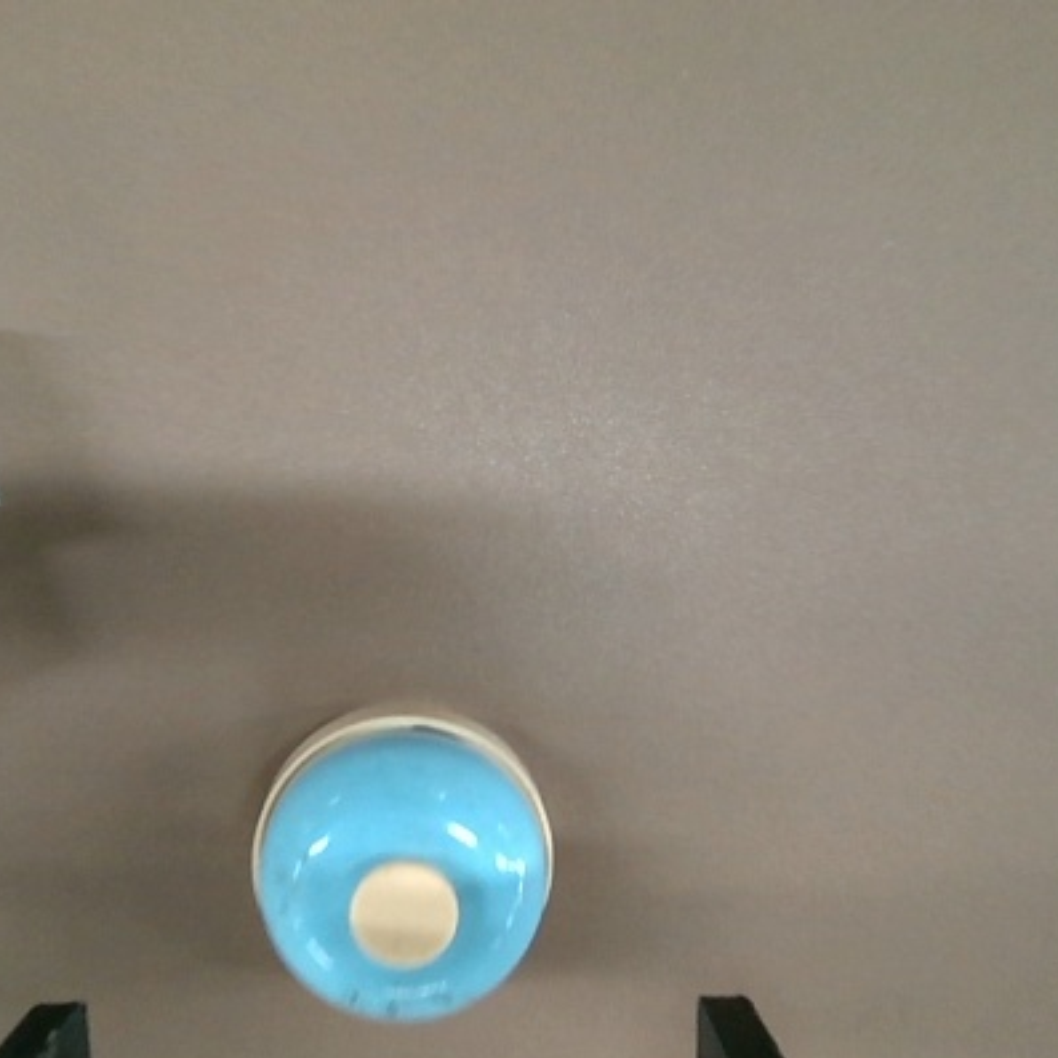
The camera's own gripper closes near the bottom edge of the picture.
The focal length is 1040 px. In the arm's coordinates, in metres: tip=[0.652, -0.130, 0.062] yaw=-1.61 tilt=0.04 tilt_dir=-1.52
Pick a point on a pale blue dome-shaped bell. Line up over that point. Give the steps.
Pale blue dome-shaped bell: at (406, 827)
Going straight down, the gripper lands at: (395, 952)
Error right in the image ≈ 0.002 m
Error up in the image ≈ 0.022 m
Image right, in the arm's axes = (cos(yaw), sin(yaw)) = (cos(-1.61), sin(-1.61)) = (-0.039, -0.999)
Image up, in the arm's axes = (-sin(yaw), cos(yaw)) = (0.999, -0.039)
Move = error right · image right + error up · image up = 0.002 · (-0.039, -0.999) + 0.022 · (0.999, -0.039) = (0.022, -0.003) m
New position = tip + move = (0.652, -0.130) + (0.022, -0.003) = (0.674, -0.133) m
Length of the move = √(0.022² + (-0.003)²) = 0.022 m
Lined up already (within 0.02 m)? 0.022 ≥ 0.02, so no
